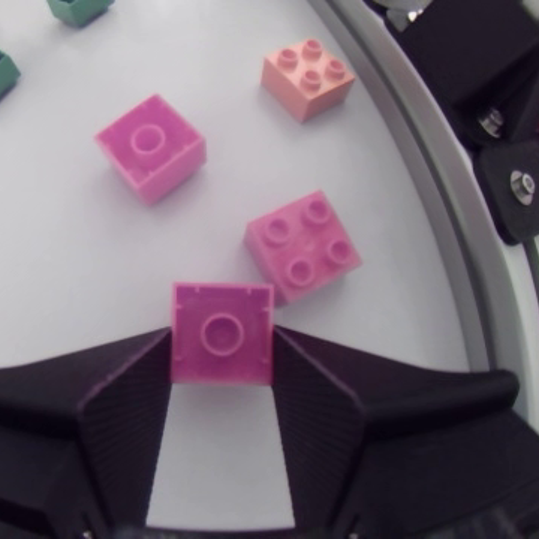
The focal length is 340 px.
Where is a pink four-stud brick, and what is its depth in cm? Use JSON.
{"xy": [297, 238], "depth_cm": 11.5}
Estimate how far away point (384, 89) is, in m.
0.14
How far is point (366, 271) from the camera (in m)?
0.13
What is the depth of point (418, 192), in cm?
14.2
